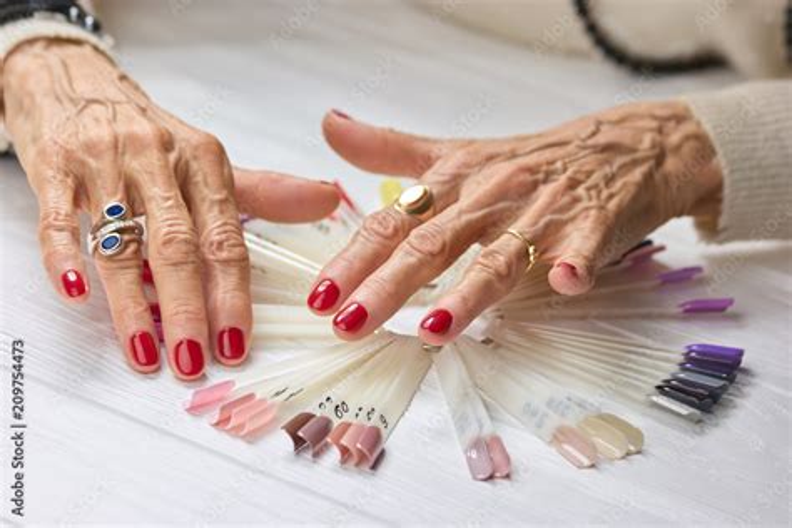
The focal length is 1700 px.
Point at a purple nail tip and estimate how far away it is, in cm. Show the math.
Location: (705, 306)
Edge pixels: (680, 306), (732, 303)
Apparent span = √((732 − 680)² + (306 − 303)²) = 52 px
Actual span ≈ 2.3 cm
Distance from the camera = focal length × actual span / apparent span = 1700 × 2.3 / 52 = 75.2 cm
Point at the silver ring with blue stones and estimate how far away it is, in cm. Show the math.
Location: (114, 229)
Edge pixels: (92, 251), (127, 209)
Apparent span = √((127 − 92)² + (251 − 209)²) = 55 px
Actual span ≈ 2.3 cm
Distance from the camera = focal length × actual span / apparent span = 1700 × 2.3 / 55 = 71.1 cm
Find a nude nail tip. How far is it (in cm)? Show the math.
Location: (605, 438)
Edge pixels: (582, 420), (625, 455)
Apparent span = √((625 − 582)² + (455 − 420)²) = 55 px
Actual span ≈ 2.3 cm
Distance from the camera = focal length × actual span / apparent span = 1700 × 2.3 / 55 = 71.1 cm
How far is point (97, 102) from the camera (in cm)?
76.9
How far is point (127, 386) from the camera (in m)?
0.687
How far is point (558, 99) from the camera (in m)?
0.958
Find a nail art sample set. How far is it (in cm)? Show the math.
Location: (468, 370)
Edge pixels: (198, 390), (739, 365)
Apparent span = √((739 − 198)² + (390 − 365)²) = 542 px
Actual span ≈ 22.7 cm
Distance from the camera = focal length × actual span / apparent span = 1700 × 22.7 / 542 = 71.2 cm
